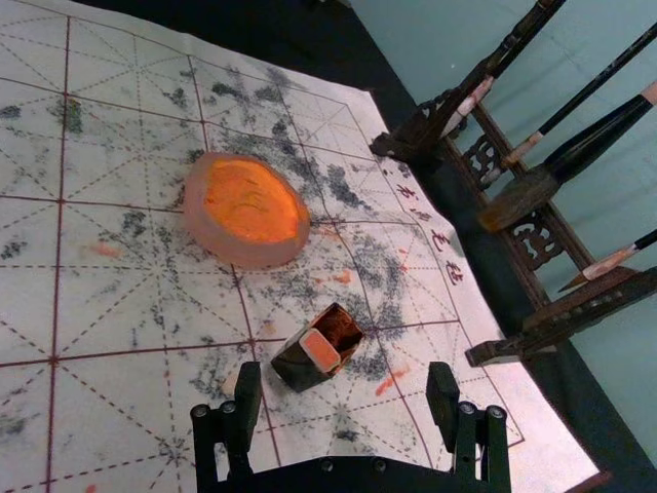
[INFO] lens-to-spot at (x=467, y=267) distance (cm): 40.4
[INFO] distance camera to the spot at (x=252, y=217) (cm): 28.5
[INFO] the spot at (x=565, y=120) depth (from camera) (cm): 45.2
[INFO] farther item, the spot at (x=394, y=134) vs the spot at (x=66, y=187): spot at (x=394, y=134)
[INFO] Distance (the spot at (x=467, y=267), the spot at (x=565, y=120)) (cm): 21.3
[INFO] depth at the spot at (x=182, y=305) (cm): 23.3
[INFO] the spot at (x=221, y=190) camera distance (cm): 28.6
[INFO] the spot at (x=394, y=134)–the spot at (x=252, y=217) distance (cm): 23.3
